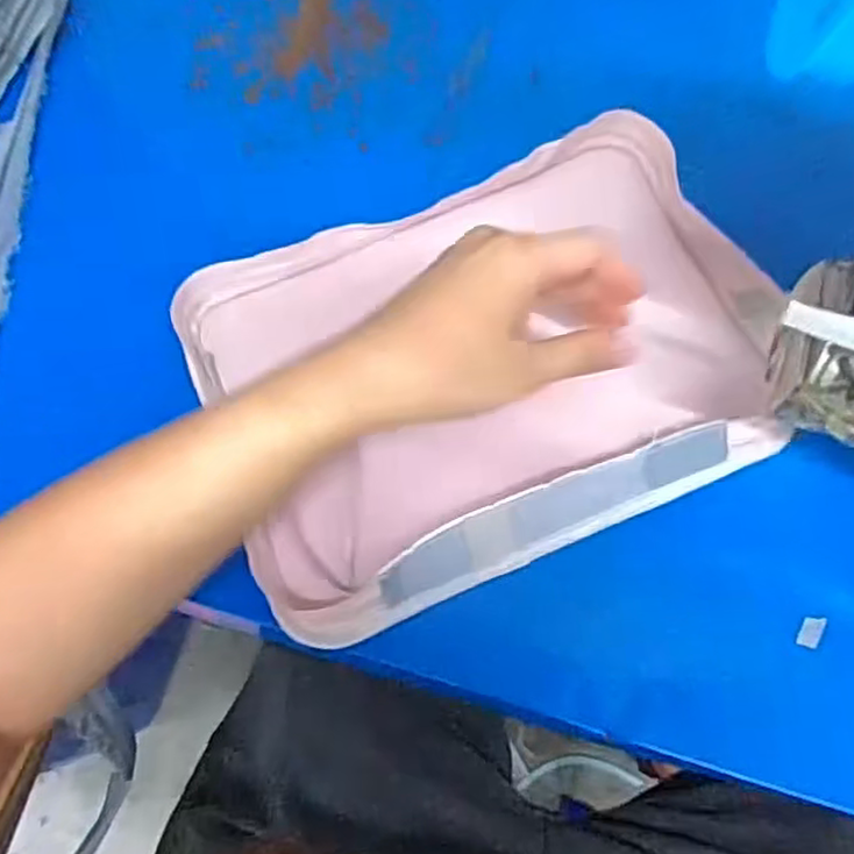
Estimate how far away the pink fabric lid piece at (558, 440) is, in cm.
44.8
